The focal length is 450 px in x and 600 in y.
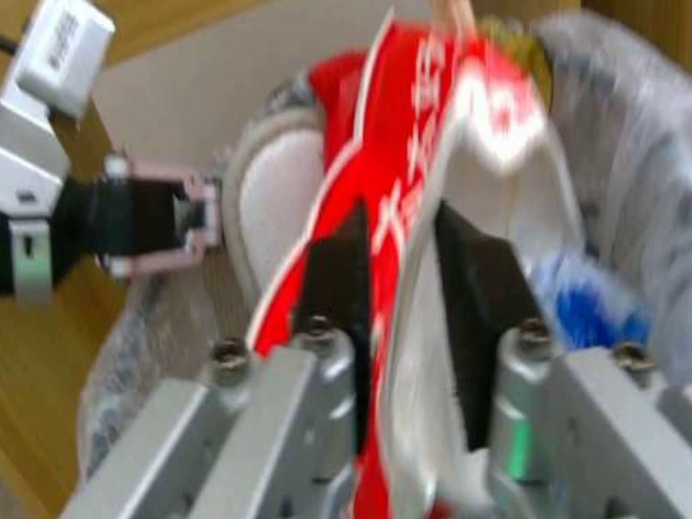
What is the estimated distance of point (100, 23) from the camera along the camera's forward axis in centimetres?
18.6

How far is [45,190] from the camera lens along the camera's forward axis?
165 millimetres

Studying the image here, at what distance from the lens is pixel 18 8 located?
0.977 feet

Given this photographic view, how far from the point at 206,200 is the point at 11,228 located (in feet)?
0.223

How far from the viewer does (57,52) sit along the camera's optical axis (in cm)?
17.7

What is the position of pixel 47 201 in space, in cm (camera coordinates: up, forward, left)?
(1.6, 16.4, 10.7)

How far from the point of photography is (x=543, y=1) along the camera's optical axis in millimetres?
337

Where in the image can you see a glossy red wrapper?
[405, 183]

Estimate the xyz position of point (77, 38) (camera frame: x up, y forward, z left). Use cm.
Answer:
(6.7, 18.1, 10.7)

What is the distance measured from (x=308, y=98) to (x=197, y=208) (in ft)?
0.203

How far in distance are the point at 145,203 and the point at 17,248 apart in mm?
43

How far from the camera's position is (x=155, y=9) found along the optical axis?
29.9 cm

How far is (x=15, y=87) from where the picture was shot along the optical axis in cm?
17.2

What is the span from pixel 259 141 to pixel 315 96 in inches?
1.19

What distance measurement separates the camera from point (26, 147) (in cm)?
16.6
